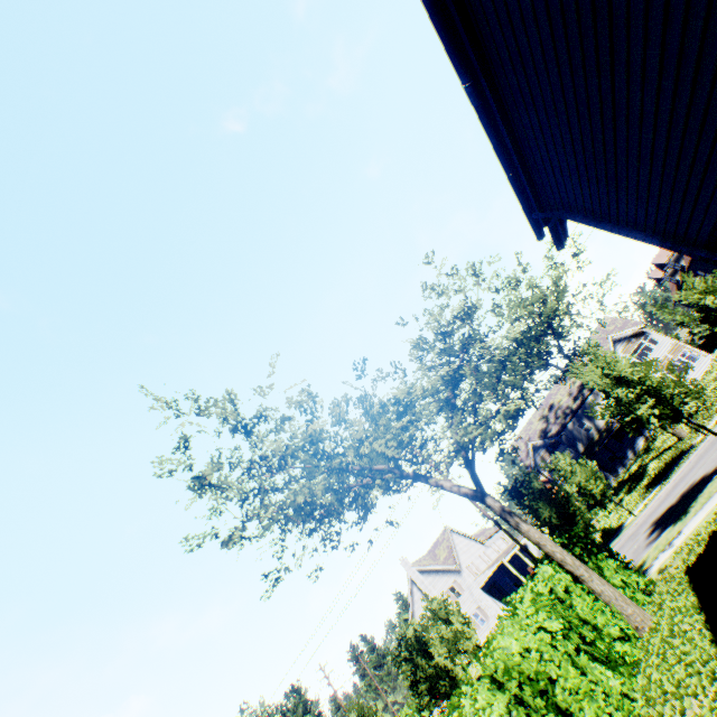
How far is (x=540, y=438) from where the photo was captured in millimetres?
45281

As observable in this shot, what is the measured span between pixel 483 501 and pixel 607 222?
30.4ft

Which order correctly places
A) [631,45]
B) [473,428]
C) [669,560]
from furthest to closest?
1. [669,560]
2. [473,428]
3. [631,45]

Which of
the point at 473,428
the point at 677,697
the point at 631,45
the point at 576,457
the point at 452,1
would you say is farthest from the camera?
the point at 576,457

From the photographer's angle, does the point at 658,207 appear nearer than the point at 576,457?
Yes

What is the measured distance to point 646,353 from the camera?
163 ft

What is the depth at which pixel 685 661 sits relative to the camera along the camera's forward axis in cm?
662

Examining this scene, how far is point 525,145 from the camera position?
6.62 m

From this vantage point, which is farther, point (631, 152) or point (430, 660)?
point (430, 660)

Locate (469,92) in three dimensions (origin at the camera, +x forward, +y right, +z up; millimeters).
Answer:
(5324, 1655, 3952)

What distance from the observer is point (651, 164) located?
533cm

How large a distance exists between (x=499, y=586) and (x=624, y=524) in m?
24.9

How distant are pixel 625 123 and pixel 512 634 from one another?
372 inches

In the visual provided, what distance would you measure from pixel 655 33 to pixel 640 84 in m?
0.71

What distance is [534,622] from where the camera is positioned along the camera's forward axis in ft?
27.3

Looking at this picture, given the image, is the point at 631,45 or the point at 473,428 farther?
the point at 473,428

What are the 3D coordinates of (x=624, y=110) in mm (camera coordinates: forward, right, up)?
(4684, 3476, 3242)

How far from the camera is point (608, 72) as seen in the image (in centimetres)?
429

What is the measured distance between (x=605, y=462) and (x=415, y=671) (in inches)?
1239

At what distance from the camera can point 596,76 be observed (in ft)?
14.6

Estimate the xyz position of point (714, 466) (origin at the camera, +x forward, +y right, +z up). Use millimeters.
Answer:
(17469, 17332, -5268)

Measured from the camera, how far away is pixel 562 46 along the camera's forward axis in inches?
169

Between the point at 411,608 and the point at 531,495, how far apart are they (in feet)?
126
